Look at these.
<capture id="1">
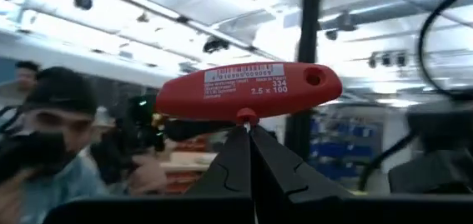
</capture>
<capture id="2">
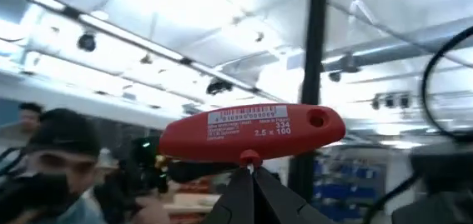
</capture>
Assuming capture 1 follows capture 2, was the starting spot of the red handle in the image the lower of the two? yes
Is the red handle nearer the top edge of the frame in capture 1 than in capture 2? yes
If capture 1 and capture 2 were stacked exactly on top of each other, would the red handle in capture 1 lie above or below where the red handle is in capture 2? above
